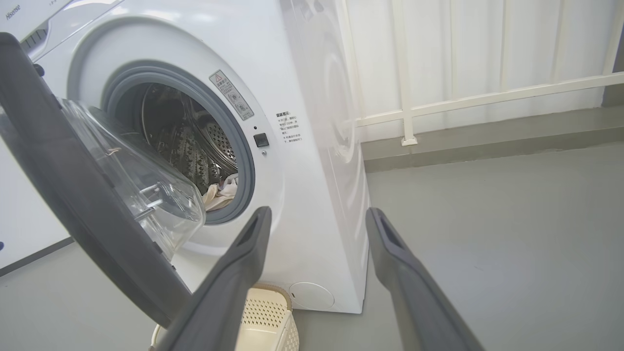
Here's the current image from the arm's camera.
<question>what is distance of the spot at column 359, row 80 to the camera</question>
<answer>Around 48 in.</answer>
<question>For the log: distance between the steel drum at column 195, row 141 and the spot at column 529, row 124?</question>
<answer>I'd say 57 in.</answer>
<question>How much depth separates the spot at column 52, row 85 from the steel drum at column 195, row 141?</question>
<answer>The steel drum at column 195, row 141 is 16 in farther back.</answer>
